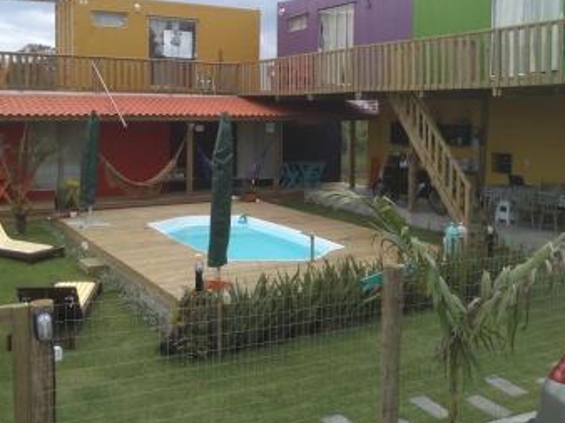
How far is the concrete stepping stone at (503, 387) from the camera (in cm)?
593.8
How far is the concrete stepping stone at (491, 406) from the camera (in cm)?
552.7
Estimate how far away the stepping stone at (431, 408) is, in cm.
547.7
